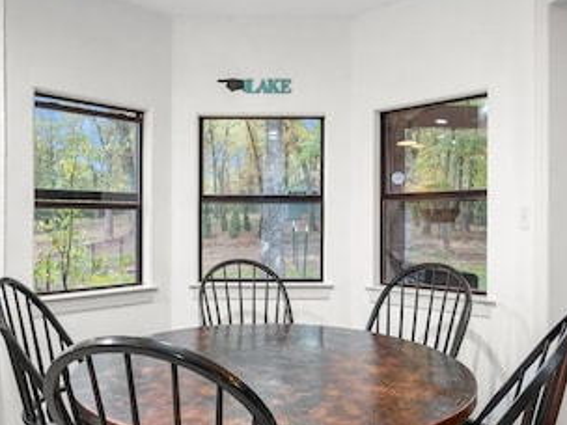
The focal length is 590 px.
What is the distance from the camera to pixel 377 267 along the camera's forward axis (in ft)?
12.3

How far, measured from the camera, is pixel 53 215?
3.29 m

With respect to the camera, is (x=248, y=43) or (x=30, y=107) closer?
(x=30, y=107)

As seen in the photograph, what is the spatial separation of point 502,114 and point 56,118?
2.44m

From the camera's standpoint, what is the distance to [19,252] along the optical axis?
2.98 meters

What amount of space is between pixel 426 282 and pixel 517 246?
631 mm

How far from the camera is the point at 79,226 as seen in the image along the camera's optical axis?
342 centimetres

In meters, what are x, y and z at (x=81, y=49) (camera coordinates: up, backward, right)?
(0.94, -3.31, -1.18)

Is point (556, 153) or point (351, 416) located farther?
point (556, 153)

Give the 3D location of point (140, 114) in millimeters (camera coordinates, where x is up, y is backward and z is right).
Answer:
(625, -3689, -921)

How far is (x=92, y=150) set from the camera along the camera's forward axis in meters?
3.48

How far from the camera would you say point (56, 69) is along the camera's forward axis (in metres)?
3.18

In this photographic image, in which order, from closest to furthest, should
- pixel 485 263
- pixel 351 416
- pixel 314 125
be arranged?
pixel 351 416
pixel 485 263
pixel 314 125

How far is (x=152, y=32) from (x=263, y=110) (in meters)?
0.86

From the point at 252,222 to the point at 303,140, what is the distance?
0.64 meters

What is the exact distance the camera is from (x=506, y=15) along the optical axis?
3.15 m

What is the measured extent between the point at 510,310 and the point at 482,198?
2.09 feet

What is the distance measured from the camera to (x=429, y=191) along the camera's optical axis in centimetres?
361

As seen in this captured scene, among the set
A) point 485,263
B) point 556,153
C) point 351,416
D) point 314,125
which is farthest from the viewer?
point 314,125

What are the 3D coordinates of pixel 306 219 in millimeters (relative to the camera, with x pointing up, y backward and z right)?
(-46, -3944, 143)

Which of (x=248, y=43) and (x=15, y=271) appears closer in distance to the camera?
(x=15, y=271)

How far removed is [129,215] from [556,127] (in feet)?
7.98

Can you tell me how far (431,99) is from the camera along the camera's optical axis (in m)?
3.51
